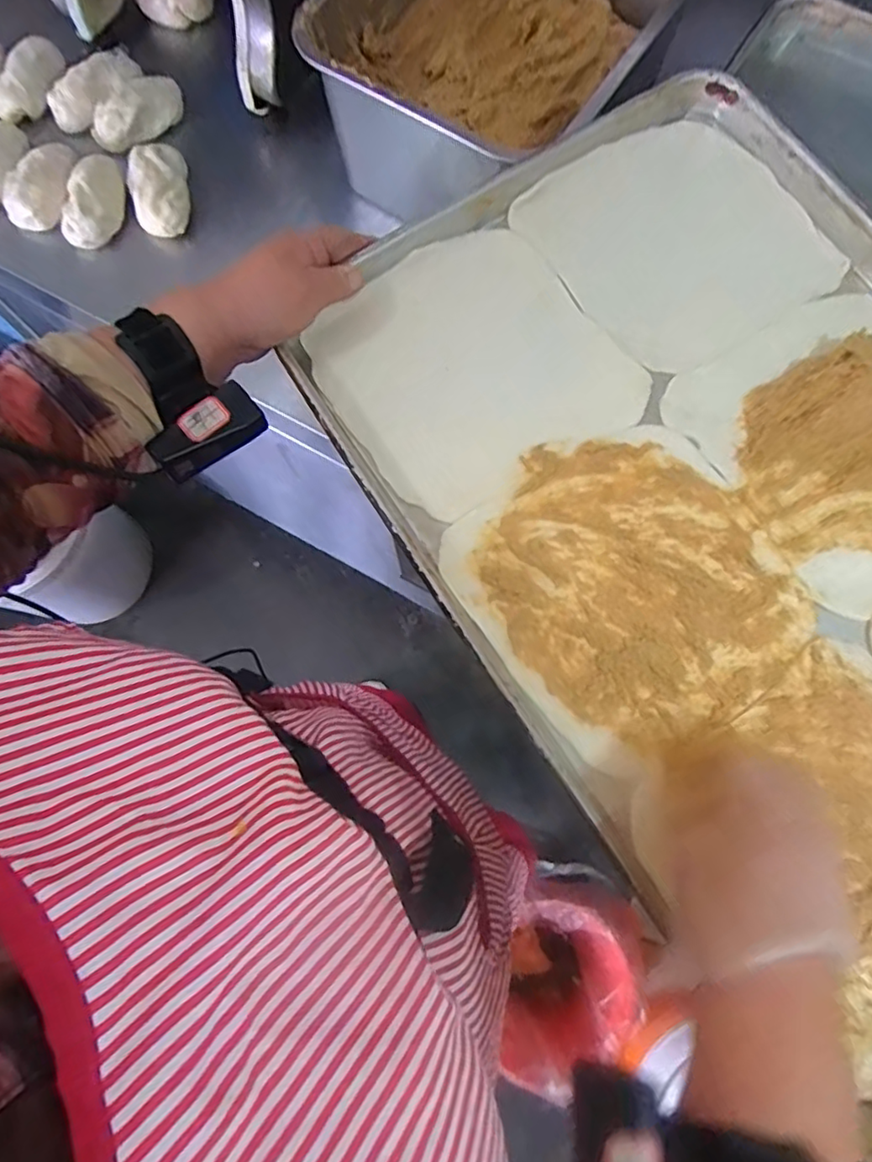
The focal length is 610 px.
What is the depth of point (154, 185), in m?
0.615
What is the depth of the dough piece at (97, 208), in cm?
62.5
